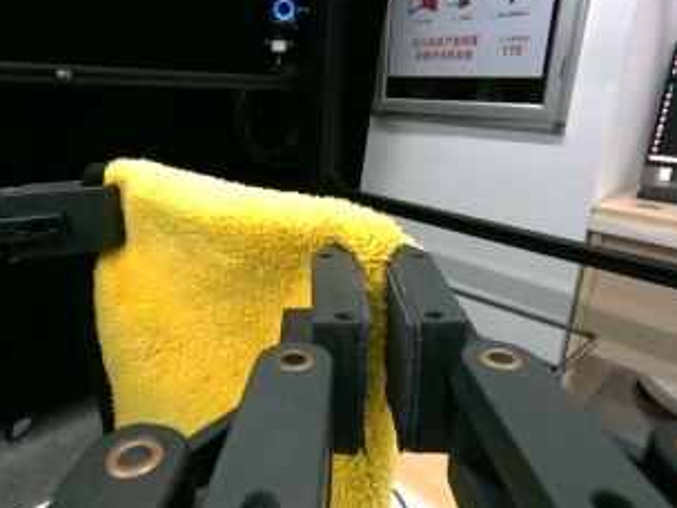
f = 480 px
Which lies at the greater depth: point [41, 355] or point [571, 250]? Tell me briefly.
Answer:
Point [41, 355] is further.
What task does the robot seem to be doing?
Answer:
It is holding up a yellow cloth by its top corners, perhaps to spread or fold it.
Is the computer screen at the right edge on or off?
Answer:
On
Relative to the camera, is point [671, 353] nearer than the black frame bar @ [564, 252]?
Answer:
No.
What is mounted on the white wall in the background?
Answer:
A framed sign or display with red writing
